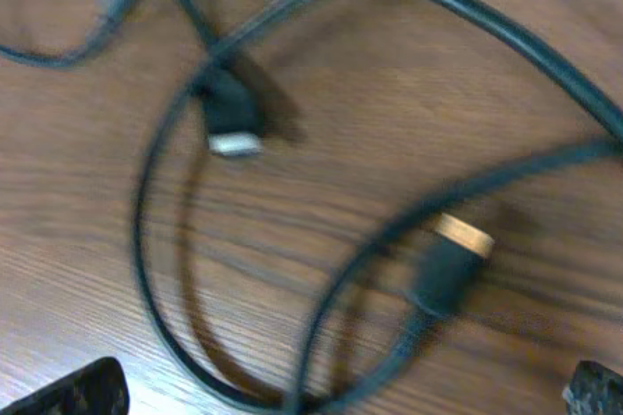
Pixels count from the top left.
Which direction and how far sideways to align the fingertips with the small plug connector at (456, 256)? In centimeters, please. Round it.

Right 3 centimeters.

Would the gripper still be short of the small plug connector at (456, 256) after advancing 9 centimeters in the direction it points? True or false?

False.

